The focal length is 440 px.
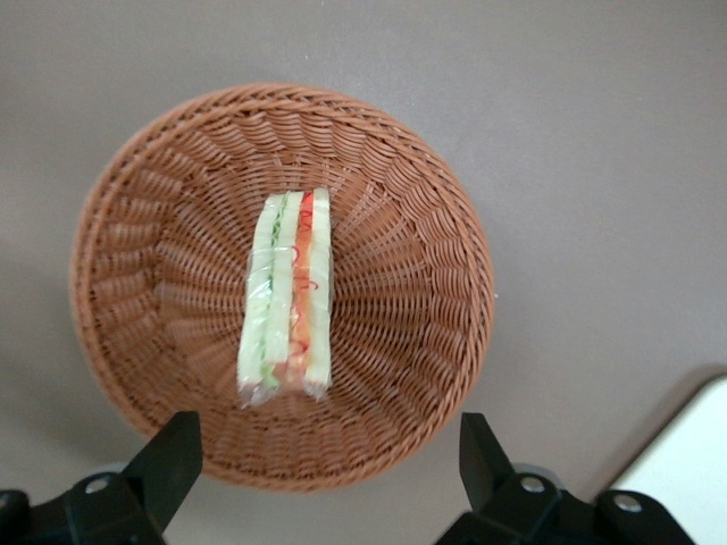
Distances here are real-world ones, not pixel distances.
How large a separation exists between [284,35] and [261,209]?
0.413 ft

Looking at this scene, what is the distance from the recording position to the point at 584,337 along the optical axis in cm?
36.1

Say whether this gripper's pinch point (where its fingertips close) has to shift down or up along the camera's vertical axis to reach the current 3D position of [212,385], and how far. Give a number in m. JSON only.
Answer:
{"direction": "down", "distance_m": 0.035}

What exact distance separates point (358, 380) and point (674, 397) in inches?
10.55

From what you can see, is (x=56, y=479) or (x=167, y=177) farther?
(x=56, y=479)

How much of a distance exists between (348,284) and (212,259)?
106 mm

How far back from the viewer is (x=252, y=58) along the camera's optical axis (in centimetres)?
32.0

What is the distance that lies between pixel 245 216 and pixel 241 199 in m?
0.013

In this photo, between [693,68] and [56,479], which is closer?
[693,68]

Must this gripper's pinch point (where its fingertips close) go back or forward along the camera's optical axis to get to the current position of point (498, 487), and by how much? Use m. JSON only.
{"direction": "back", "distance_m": 0.054}

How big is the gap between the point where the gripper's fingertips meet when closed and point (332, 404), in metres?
0.207

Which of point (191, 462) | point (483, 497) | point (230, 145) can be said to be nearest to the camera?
point (483, 497)

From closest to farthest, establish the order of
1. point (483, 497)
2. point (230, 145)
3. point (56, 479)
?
1. point (483, 497)
2. point (230, 145)
3. point (56, 479)

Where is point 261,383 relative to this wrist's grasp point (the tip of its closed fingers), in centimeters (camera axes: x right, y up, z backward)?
(-4.3, -0.2, -6.6)

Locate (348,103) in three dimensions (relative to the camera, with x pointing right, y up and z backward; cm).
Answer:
(-1.1, 10.8, -27.3)

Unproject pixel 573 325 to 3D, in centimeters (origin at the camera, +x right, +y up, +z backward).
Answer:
(16.9, -3.8, -35.8)

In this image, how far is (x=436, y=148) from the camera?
0.330 meters

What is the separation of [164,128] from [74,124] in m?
0.107

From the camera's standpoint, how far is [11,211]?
1.142 feet

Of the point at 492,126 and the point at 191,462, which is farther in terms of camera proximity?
the point at 492,126

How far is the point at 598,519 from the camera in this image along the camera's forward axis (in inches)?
3.76

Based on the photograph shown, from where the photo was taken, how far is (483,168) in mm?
333

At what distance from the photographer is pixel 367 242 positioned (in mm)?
333

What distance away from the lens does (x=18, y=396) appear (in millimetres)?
384

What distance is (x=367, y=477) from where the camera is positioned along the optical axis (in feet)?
1.084

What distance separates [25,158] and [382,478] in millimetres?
393

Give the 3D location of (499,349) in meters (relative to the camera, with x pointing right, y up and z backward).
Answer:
(0.110, -0.058, -0.364)
